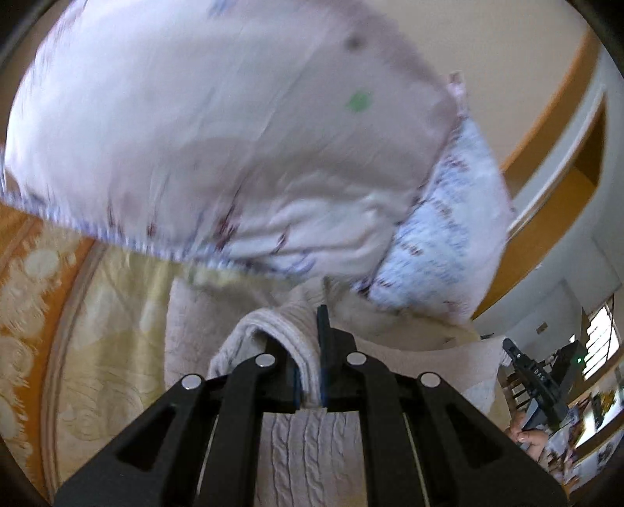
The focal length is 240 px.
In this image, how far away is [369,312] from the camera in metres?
0.33

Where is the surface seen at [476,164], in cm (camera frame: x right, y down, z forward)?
(30.0, -16.5, 33.5)

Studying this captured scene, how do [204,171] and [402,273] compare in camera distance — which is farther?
[402,273]

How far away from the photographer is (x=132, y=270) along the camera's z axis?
176mm

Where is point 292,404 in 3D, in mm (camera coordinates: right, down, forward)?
(-6, 48, 66)

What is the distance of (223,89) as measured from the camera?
11.9cm

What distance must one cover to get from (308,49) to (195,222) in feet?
0.53

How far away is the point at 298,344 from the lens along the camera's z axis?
0.293ft

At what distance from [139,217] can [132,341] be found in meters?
0.10

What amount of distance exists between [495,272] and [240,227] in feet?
1.93

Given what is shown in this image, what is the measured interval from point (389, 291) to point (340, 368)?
11.30 inches

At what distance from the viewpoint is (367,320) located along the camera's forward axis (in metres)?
0.32

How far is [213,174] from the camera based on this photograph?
157 mm

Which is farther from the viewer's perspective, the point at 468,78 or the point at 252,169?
the point at 468,78

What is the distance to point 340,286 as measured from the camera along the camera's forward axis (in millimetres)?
296

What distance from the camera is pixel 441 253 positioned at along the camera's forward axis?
0.34m

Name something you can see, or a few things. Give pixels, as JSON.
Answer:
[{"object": "yellow-and-orange patterned spread", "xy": [58, 332]}]
